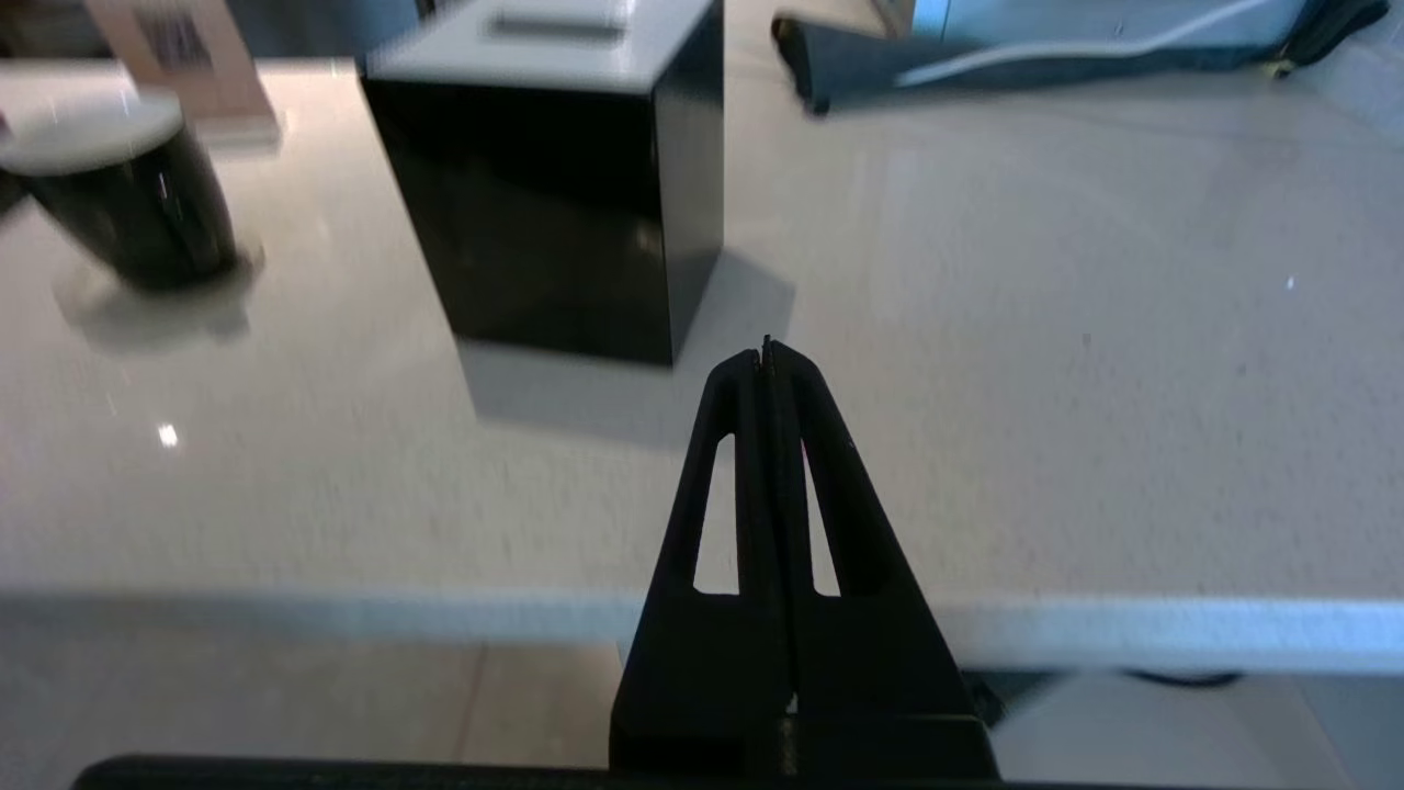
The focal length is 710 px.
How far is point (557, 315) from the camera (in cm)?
36.2
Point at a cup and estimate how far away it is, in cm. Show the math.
Position in the image: (127, 198)
Opposite edges: (88, 103), (144, 290)
Apparent size = √((144 - 88)² + (290 - 103)²) = 195 px
Real size ≈ 10.8 cm
Distance from the camera = focal length · real size / apparent size = 710 · 10.8 / 195 = 39.3 cm
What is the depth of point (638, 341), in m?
0.363
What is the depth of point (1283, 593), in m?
0.276
